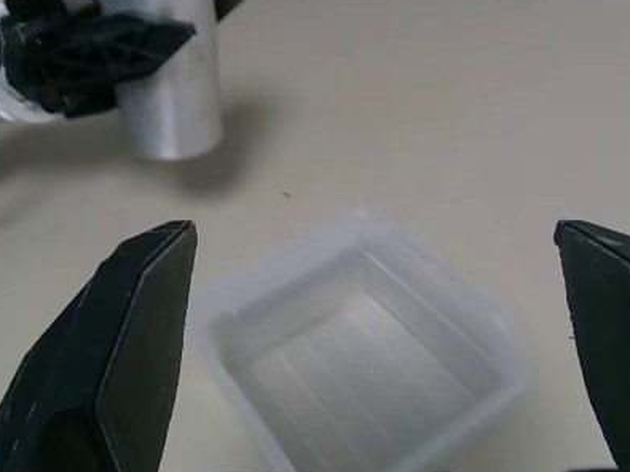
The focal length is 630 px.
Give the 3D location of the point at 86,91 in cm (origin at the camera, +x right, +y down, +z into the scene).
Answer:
(-12.2, -7.7, 33.0)

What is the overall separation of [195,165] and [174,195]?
0.034m

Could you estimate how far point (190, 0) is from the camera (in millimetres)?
308

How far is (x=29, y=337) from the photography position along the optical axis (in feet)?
1.071

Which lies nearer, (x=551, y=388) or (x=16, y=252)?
(x=551, y=388)

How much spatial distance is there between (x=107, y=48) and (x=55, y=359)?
0.843ft

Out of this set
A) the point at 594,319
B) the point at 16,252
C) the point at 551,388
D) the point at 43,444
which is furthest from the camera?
the point at 16,252

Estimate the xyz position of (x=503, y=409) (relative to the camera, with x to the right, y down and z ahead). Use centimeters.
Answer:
(7.8, 7.2, 26.4)

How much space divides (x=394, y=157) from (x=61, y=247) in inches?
8.59

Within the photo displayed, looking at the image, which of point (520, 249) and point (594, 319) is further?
point (520, 249)

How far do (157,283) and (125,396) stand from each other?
0.021 meters

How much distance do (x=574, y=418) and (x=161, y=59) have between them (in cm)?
24.9

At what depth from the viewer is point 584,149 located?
39.8cm

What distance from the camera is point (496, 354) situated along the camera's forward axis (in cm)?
27.6

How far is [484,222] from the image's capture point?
0.356 m

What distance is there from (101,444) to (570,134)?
39.6 centimetres

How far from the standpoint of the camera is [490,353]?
10.89 inches

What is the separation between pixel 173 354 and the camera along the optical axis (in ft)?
0.356

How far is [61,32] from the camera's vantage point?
12.14 inches

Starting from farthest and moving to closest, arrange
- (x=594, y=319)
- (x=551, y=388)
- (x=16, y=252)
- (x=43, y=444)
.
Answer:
(x=16, y=252) → (x=551, y=388) → (x=594, y=319) → (x=43, y=444)

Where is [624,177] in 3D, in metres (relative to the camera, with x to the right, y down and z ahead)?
(0.187, -0.035, 0.373)

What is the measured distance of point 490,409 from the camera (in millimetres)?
260
